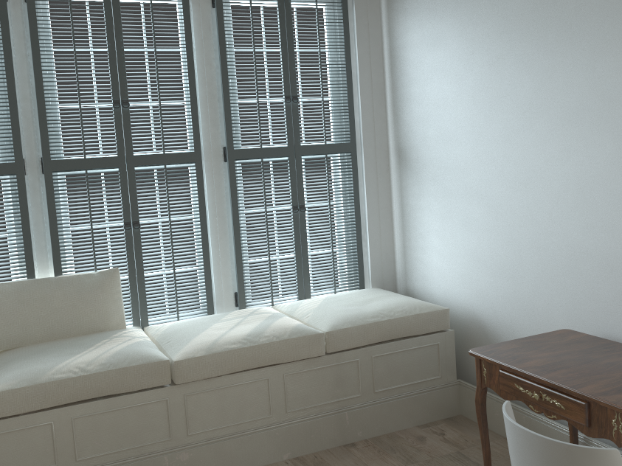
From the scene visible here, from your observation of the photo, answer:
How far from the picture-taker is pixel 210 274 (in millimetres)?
3842

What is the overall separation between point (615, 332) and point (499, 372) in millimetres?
618

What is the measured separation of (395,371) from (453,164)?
1.19m

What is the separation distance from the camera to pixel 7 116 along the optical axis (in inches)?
134

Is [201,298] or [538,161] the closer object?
[538,161]

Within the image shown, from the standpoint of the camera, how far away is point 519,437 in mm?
1842

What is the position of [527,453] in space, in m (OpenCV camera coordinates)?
(0.59, 0.61, 1.83)

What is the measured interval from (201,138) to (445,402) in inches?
80.8

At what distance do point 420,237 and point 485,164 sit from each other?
769 mm

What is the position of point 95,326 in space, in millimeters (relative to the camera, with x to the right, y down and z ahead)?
(-1139, 493, 3439)

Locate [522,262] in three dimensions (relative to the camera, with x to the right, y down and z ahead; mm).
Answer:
(1047, 147, 3272)

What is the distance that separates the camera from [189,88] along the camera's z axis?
371 cm

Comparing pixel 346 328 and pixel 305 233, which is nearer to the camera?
pixel 346 328

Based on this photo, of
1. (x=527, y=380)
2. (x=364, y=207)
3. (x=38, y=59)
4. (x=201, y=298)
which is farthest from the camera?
(x=364, y=207)

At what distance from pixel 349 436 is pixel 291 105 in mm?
1943

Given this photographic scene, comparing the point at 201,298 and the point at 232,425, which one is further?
the point at 201,298

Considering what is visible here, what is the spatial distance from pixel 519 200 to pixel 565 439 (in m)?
1.13

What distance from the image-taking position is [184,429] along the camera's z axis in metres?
3.07

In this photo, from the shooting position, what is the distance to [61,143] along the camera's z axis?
351 cm

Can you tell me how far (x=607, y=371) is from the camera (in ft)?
7.75

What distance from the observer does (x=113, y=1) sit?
350 cm

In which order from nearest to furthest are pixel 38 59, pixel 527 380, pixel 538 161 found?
1. pixel 527 380
2. pixel 538 161
3. pixel 38 59

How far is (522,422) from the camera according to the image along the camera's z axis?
3.28 m
